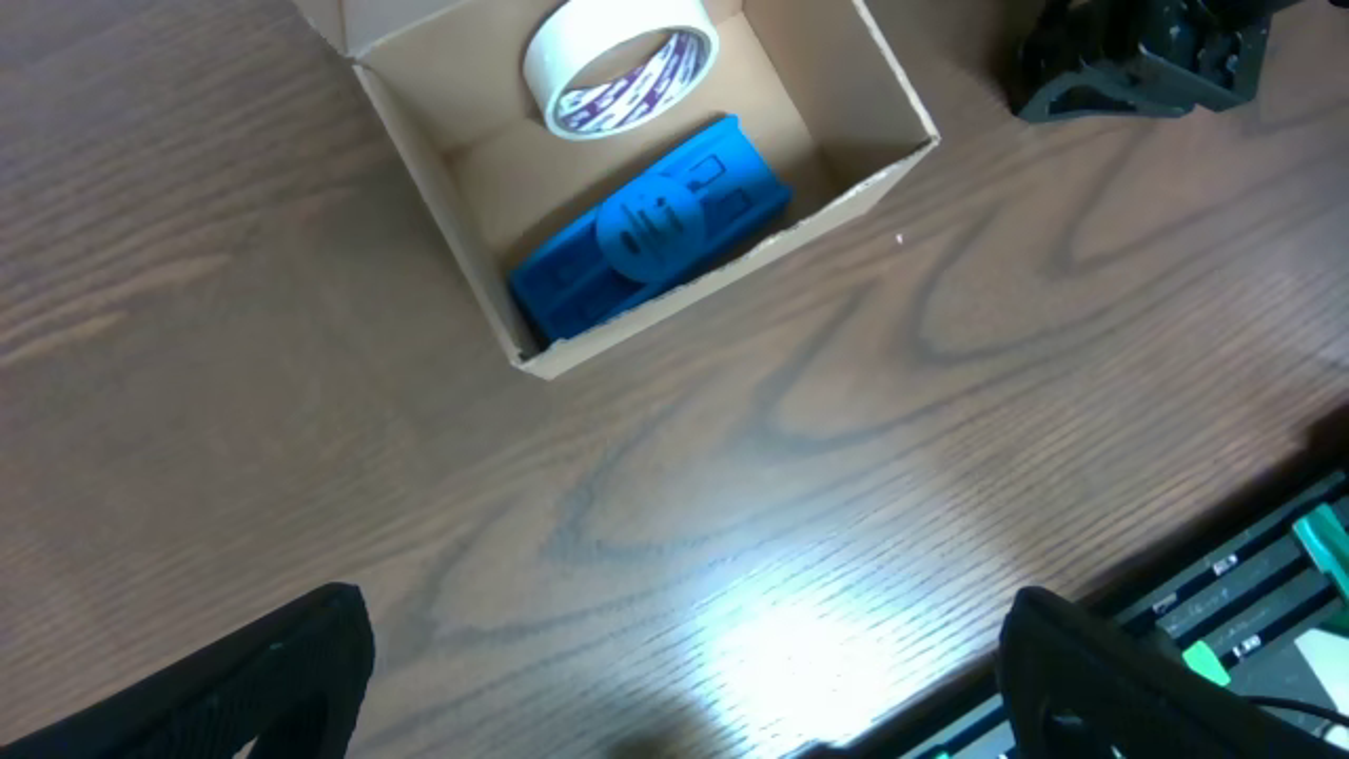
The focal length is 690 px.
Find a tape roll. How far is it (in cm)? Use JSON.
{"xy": [677, 62], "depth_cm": 32.7}
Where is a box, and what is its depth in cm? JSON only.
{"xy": [808, 76], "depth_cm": 34.7}
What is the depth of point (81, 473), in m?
0.346
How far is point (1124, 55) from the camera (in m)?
0.281
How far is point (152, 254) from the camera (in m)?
0.355
